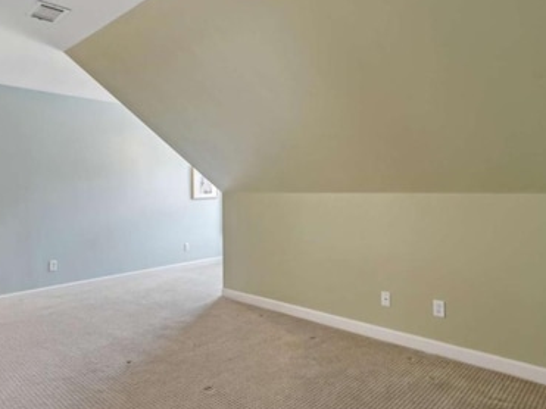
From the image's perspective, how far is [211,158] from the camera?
4124 mm

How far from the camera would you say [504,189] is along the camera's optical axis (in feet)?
9.36

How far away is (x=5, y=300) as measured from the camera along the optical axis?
4234 mm

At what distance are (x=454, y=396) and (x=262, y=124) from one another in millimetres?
2222

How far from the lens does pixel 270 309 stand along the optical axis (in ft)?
14.0

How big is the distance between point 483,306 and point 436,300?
0.31 meters

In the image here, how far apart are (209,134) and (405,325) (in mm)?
2291

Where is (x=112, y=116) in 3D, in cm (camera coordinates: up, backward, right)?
(116, -517, -213)

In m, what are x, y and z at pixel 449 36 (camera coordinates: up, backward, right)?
(0.85, -2.10, 0.88)

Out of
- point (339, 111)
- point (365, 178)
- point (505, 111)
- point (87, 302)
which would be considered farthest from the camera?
point (87, 302)

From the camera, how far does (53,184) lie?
4.62 metres

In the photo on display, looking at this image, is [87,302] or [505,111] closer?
[505,111]

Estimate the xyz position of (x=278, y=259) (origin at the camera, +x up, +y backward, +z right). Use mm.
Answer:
(-545, -4196, 41)

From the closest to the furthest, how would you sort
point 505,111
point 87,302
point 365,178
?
point 505,111
point 365,178
point 87,302

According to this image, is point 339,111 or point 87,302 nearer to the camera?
point 339,111

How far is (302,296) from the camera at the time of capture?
4.02 meters

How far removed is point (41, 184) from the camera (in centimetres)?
452

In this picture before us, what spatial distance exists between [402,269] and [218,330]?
1.62m

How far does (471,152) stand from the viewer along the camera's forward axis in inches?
106

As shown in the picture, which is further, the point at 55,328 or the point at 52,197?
the point at 52,197

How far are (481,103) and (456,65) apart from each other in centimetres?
30

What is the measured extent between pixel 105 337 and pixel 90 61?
7.69 feet

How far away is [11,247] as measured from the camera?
14.1 ft
